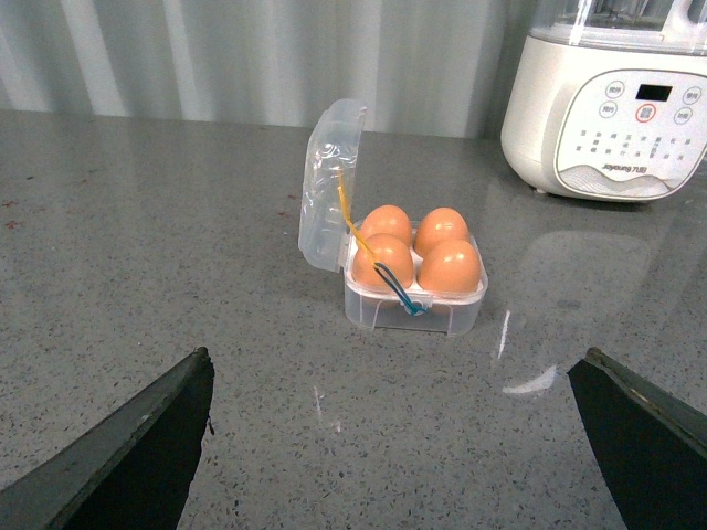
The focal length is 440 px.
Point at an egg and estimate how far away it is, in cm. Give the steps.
Pixel: (443, 225)
Edges: (416, 239), (462, 219)
Size in pixels = sqrt((462 - 416)^2 + (239 - 219)^2) = 50 px
True size ≈ 3.8 cm
Distance from the camera = focal length * true size / size in pixels = 440 * 3.8 / 50 = 33.4 cm
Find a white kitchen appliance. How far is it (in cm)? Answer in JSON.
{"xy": [604, 124], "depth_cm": 45.6}
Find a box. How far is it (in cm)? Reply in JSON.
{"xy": [327, 245], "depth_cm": 29.4}
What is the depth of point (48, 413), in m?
0.242
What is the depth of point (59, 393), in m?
0.253
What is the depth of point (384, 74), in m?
0.699
